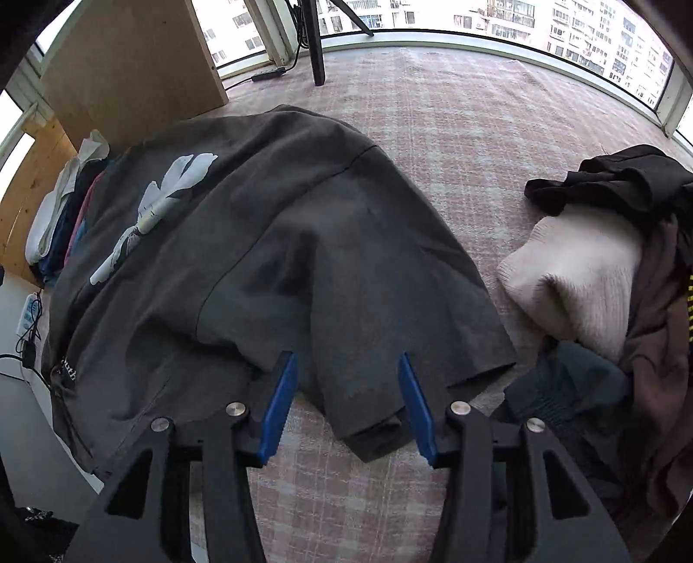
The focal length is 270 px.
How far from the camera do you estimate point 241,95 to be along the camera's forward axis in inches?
13.50

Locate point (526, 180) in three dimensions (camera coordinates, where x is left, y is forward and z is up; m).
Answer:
(-0.167, 0.191, 0.098)

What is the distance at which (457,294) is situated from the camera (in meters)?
0.160

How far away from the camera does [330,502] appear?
0.131 m

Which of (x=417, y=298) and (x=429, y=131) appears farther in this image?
(x=429, y=131)

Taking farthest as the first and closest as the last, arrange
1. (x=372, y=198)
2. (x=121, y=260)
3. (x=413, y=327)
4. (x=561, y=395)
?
1. (x=121, y=260)
2. (x=372, y=198)
3. (x=413, y=327)
4. (x=561, y=395)

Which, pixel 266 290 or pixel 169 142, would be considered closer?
pixel 266 290

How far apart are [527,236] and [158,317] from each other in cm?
31.3

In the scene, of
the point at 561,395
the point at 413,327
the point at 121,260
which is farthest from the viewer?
the point at 121,260

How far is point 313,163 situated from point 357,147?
1.62 inches

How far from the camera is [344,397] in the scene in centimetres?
13.9

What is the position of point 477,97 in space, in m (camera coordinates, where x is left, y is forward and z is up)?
(-0.165, 0.241, 0.237)

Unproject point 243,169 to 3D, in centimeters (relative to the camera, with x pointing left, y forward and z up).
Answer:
(9.7, 22.4, 11.1)

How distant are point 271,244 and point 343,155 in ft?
0.317

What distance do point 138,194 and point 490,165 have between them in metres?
0.449

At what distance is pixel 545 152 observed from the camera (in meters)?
0.198

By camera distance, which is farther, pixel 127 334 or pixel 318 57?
pixel 318 57

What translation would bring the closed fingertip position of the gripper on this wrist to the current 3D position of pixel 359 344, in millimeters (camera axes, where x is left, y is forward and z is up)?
(-7, 18, 4)

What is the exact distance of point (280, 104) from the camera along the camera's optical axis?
278 millimetres

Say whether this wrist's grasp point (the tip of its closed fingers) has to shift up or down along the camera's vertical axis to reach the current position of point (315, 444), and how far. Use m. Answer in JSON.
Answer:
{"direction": "down", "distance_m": 0.065}

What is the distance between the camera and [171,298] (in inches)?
7.49

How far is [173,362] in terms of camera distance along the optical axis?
0.184 m

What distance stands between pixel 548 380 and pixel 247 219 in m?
0.240

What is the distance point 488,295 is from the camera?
0.159m

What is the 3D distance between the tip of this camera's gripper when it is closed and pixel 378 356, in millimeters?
24

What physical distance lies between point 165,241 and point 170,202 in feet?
0.152

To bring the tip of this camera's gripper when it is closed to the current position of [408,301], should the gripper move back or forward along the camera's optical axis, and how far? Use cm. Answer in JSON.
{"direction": "forward", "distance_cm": 3.0}
